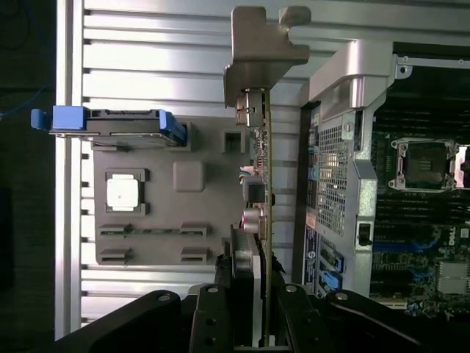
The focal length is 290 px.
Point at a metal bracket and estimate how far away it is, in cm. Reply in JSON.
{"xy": [265, 54], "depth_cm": 10.0}
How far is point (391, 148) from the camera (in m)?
0.399
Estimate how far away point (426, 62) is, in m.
0.248
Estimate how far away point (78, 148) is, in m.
0.406
